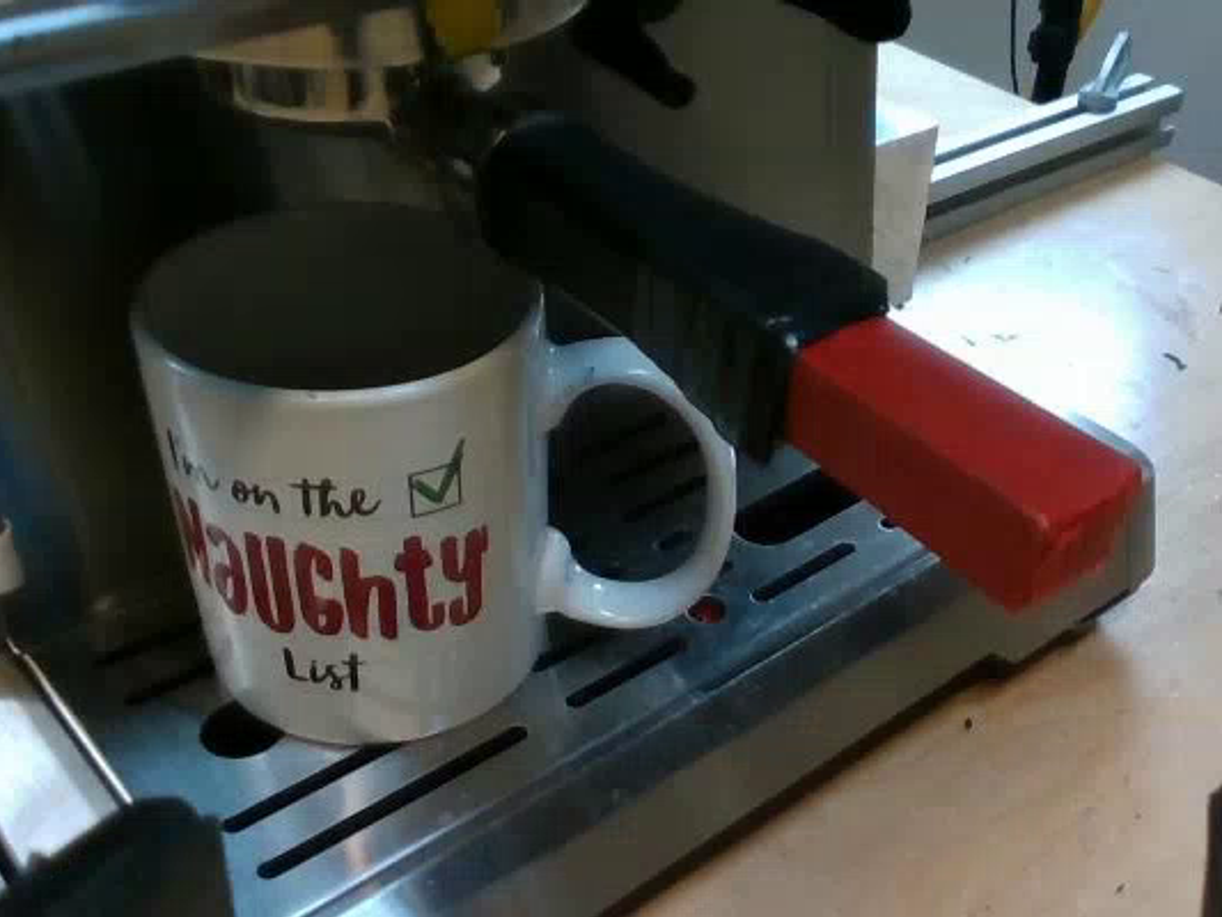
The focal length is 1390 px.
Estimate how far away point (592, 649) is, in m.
0.344
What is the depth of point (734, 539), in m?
0.379
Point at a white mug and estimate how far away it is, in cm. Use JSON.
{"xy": [361, 388], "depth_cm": 26.7}
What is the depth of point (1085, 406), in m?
0.542
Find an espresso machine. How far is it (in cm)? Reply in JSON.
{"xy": [416, 883], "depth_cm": 29.1}
